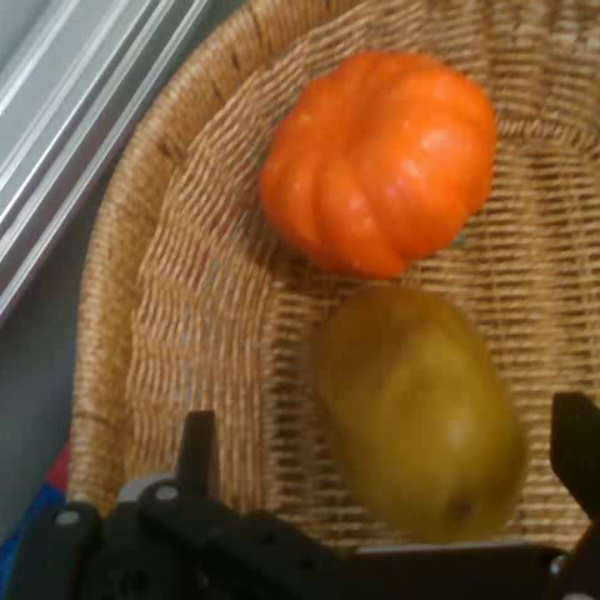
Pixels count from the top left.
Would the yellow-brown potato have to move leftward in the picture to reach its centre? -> yes
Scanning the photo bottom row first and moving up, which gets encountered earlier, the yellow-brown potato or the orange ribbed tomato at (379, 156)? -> the yellow-brown potato
